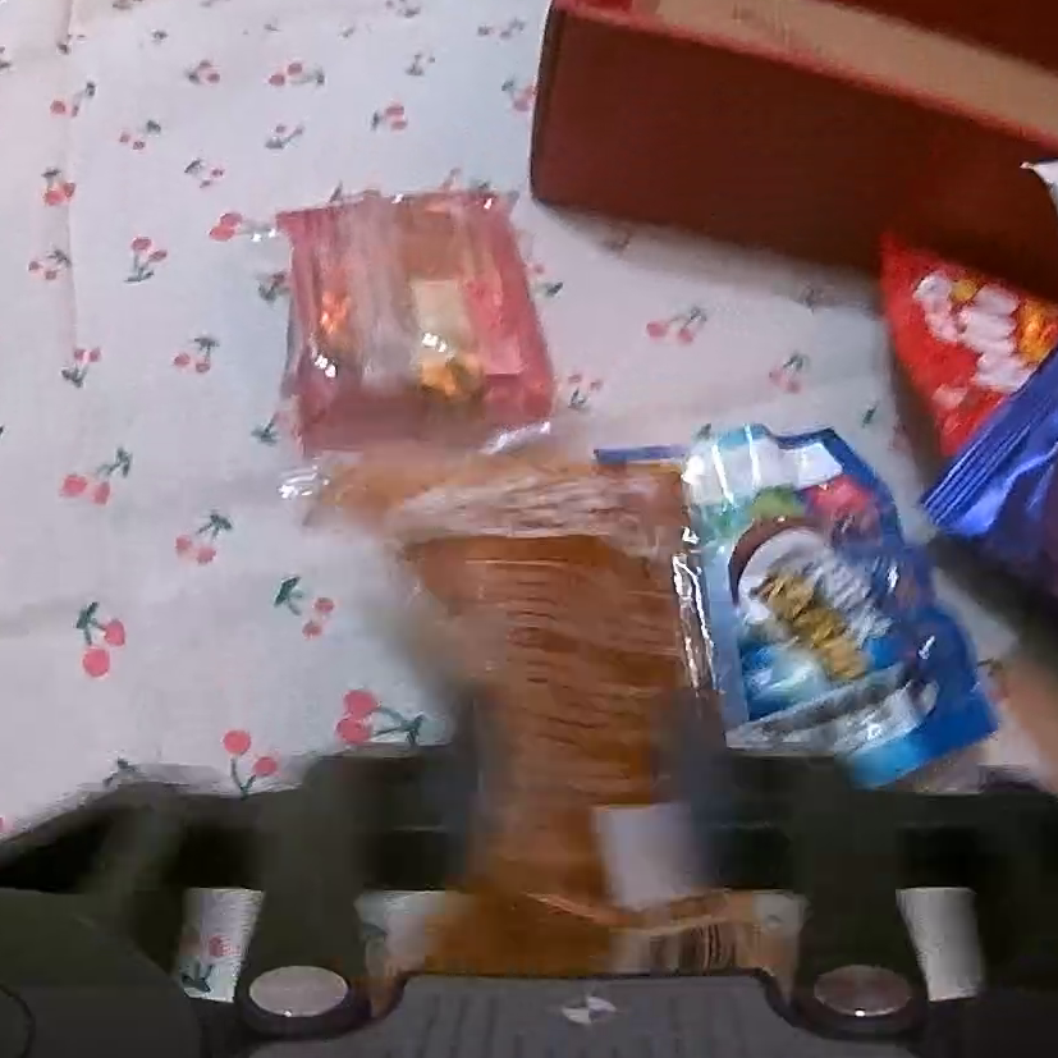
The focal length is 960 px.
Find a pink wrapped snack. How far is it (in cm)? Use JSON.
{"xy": [411, 315], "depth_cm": 21.8}
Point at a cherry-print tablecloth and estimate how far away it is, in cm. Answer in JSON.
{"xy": [77, 340], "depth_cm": 23.0}
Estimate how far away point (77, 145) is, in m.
0.264
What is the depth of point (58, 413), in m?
0.217
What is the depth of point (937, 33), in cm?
38.1
